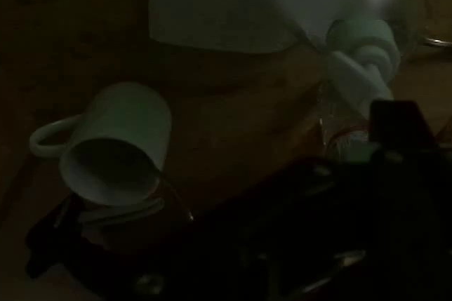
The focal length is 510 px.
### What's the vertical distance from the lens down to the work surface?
42 centimeters.

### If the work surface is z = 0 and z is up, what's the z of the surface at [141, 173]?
7 centimeters.

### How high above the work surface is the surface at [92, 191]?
10 centimeters.

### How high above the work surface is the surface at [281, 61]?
0 centimeters.

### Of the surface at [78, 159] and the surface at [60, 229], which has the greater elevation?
The surface at [78, 159].

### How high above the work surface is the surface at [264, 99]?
0 centimeters.

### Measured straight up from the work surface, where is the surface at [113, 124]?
8 centimeters.

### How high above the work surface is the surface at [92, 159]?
7 centimeters.

